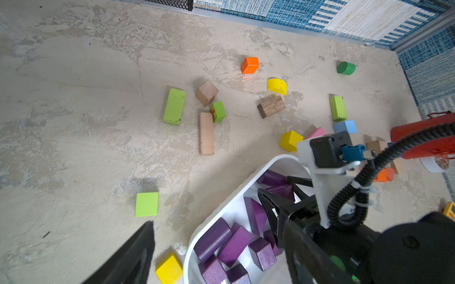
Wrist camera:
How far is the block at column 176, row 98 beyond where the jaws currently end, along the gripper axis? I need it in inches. Close to 8.8 inches.
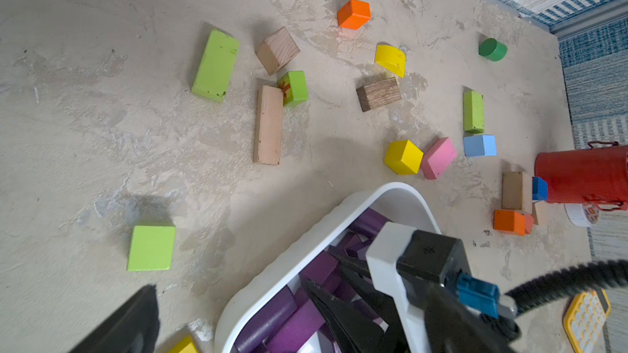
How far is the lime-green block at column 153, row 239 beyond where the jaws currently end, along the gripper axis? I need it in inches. Close to 3.5 inches.
